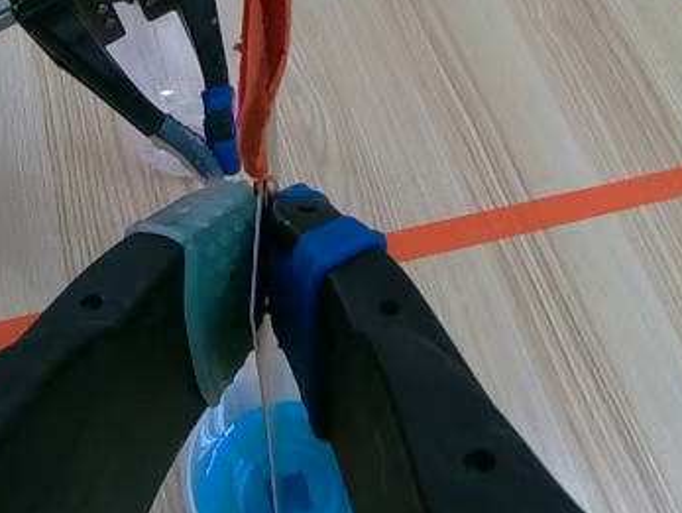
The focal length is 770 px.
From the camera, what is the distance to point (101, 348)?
0.269 ft

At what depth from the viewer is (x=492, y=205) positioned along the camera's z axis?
0.47 m

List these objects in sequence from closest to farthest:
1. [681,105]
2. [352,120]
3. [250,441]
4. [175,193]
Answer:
[250,441], [175,193], [352,120], [681,105]

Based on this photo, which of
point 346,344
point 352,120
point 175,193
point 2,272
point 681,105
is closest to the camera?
point 346,344

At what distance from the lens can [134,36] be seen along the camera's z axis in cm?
48.0

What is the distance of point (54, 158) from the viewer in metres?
0.44

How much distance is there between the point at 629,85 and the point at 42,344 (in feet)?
1.67

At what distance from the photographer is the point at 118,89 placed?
25.2cm

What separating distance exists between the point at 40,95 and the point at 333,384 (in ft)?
1.37

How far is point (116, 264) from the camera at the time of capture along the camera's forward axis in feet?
0.32

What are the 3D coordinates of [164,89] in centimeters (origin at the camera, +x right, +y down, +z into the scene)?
(-10.9, -10.3, 46.8)

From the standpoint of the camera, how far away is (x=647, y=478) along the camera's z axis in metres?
0.41

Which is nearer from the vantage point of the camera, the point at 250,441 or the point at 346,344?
the point at 346,344

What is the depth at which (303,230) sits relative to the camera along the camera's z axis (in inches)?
4.23

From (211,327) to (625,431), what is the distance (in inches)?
14.30

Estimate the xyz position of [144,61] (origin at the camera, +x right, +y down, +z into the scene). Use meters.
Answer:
(-0.123, -0.122, 0.475)

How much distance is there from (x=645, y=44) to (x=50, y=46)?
0.43 m

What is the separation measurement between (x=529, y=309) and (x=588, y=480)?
9.5 cm

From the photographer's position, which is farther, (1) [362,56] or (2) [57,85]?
(1) [362,56]

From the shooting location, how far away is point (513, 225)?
1.517 ft

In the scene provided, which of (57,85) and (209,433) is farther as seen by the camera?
(57,85)

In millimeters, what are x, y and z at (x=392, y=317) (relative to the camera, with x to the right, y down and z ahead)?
(6, 7, 89)

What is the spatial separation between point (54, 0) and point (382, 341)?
0.681 feet
